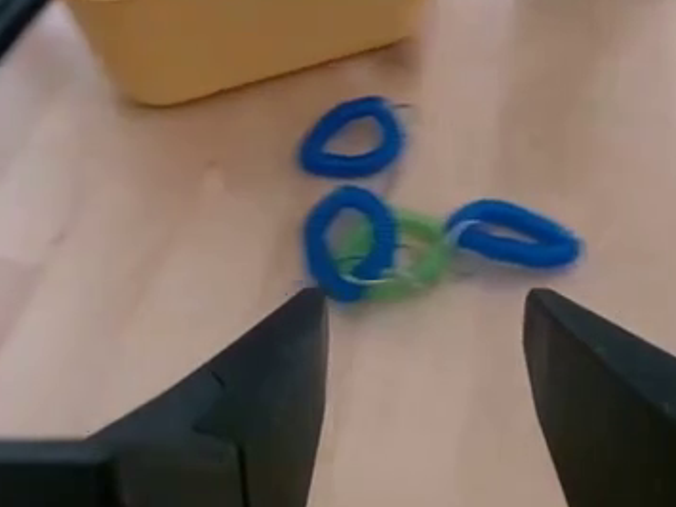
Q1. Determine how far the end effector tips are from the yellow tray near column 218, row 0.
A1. 221 millimeters, roughly.

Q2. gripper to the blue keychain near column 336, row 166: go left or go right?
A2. The blue keychain near column 336, row 166? left.

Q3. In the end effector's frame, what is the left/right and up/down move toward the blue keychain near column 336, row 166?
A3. You'd move 24 millimeters left and 23 millimeters down.

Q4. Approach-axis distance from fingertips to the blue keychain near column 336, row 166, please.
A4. About 196 millimeters along the axis.

